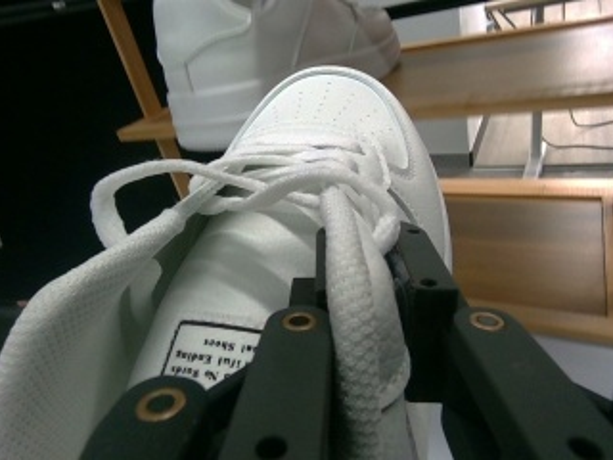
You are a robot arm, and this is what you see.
Which has the larger depth value, pixel column 581, row 148 or pixel column 476, row 321?
pixel column 581, row 148
Is pixel column 468, row 367 set back farther from the camera than pixel column 577, row 305? (Y/N)
N.
What's the depth of pixel column 449, row 25 in this frame? Answer in centimetres.
163.3
Could you work out the distance between pixel column 581, row 148 and pixel column 449, row 25? Answer in centimetres.
83.5
